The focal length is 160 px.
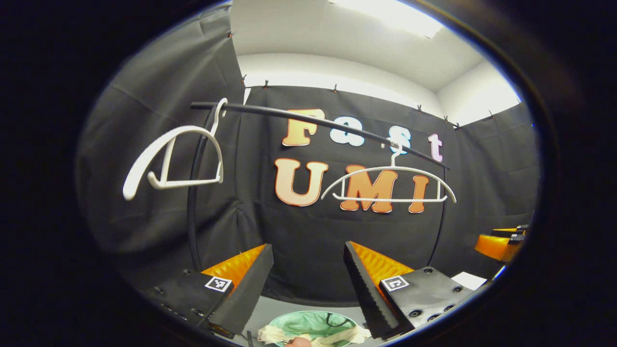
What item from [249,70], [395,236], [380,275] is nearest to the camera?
[380,275]

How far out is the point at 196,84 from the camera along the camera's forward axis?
0.406 metres

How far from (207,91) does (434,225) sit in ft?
5.270

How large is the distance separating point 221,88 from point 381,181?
43.07 inches

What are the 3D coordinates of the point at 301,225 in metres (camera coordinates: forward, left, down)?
(0.881, 0.039, 0.336)

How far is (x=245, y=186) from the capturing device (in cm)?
91.3

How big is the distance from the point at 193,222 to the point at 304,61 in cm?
200.6

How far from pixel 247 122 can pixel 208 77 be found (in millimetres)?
502

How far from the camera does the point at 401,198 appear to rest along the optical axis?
83.2 cm

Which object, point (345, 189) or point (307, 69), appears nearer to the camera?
point (345, 189)

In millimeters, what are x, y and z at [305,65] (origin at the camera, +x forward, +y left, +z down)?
(1347, 36, -1440)

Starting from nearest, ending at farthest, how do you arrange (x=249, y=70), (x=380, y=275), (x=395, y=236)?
(x=380, y=275) < (x=395, y=236) < (x=249, y=70)

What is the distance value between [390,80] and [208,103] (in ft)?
6.791

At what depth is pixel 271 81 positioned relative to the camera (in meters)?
1.109

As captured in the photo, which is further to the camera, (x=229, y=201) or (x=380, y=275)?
(x=229, y=201)

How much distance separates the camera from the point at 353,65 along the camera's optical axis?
135.2cm

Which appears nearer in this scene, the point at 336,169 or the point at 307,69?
the point at 336,169

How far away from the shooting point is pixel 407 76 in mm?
1394

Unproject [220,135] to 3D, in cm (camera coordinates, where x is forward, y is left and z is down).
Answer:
(74.7, 50.0, -26.3)

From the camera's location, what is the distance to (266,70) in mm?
1305

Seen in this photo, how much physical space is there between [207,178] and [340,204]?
732 millimetres

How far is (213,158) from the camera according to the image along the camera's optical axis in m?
0.703

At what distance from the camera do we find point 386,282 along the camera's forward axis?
0.066m
